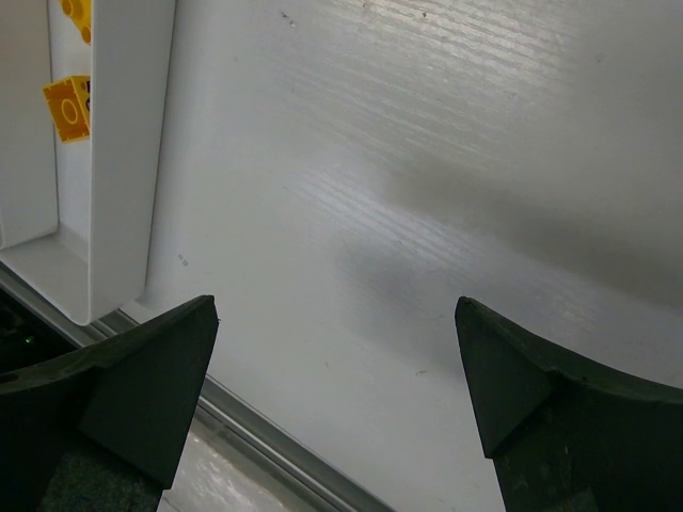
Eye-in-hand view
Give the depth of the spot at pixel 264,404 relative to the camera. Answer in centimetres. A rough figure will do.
approximately 29 cm
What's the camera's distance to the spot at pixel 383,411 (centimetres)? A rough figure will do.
approximately 24 cm
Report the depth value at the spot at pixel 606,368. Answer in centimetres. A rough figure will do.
approximately 8 cm
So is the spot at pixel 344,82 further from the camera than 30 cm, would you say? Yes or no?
no
